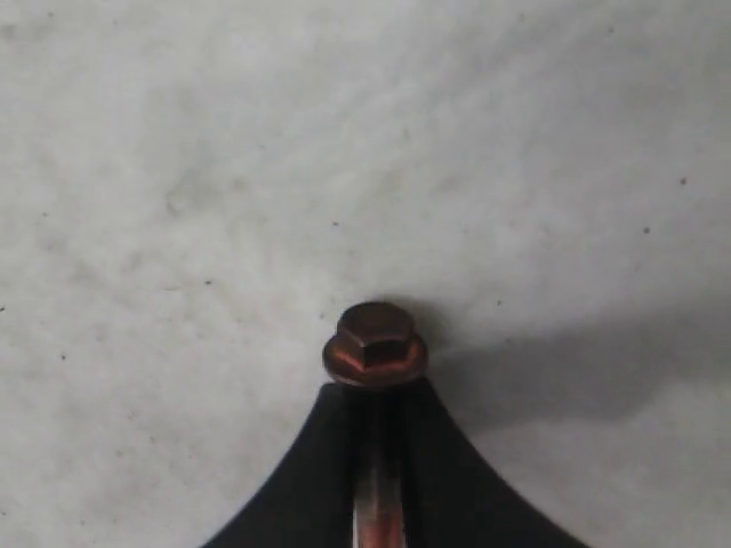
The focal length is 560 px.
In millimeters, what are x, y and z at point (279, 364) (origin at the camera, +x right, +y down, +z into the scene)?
(-20, 25, 124)

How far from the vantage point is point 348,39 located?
9.9cm

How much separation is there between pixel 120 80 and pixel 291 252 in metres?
0.048

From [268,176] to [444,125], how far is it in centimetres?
3.6

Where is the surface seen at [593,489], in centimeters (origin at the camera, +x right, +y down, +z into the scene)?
(4.6, 4.9, 11.5)

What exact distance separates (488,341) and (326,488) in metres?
0.046

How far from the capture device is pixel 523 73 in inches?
3.69

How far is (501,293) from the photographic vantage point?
0.350 feet

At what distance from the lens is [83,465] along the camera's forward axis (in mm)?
147

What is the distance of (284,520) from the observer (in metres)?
0.072

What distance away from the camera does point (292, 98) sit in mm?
104

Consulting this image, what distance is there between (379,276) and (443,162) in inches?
1.02

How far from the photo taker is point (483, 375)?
0.370ft

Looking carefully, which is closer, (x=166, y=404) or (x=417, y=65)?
(x=417, y=65)

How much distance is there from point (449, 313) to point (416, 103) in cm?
4.1

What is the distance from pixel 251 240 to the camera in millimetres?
116

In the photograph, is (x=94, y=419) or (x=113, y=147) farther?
(x=94, y=419)

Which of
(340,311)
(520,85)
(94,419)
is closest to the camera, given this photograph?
(520,85)

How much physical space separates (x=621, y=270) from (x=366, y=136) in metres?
0.052

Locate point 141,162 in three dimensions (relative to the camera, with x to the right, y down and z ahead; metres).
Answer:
(-0.047, -0.018, 0.116)

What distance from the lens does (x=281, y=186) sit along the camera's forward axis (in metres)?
0.110

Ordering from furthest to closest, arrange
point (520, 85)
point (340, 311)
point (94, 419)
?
point (94, 419) → point (340, 311) → point (520, 85)

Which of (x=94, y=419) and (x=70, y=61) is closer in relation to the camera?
(x=70, y=61)
